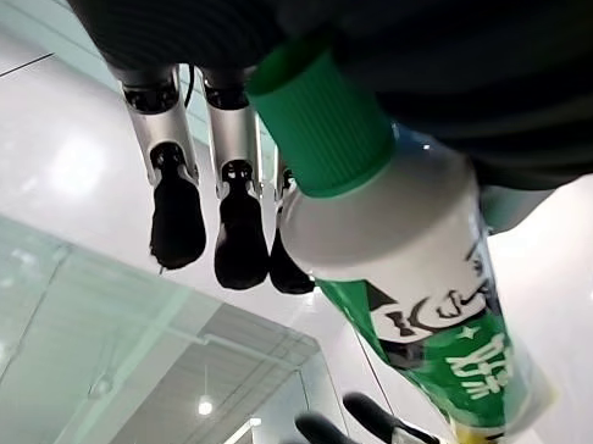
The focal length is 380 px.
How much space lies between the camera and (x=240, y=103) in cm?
12.5

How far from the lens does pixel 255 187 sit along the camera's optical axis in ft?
0.492

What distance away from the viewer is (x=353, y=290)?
0.301 feet

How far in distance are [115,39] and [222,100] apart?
4.9 centimetres

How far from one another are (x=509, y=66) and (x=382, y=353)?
0.085 meters

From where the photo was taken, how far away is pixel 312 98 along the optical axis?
0.071 meters

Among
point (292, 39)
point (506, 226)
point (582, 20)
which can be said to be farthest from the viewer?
point (506, 226)

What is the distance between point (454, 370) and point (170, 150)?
0.117 meters

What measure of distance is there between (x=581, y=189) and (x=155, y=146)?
154.5 centimetres

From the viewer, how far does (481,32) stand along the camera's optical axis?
47 mm

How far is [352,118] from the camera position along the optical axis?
74mm

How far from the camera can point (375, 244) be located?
0.271ft

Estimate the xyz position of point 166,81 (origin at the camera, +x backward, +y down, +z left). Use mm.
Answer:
(-111, -41, 38)

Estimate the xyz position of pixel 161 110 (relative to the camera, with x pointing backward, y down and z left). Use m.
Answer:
(-0.124, -0.036, 0.044)

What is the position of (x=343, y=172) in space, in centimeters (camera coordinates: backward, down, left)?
(-8.2, -1.0, -1.0)

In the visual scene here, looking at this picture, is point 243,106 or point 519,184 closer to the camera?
point 519,184

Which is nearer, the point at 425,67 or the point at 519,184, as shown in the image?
the point at 425,67

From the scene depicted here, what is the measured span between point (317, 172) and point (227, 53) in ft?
0.097

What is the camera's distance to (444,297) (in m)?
0.093

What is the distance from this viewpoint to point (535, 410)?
0.159 metres

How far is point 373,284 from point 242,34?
5.9 centimetres

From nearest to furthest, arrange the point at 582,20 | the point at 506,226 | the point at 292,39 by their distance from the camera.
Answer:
the point at 582,20
the point at 292,39
the point at 506,226
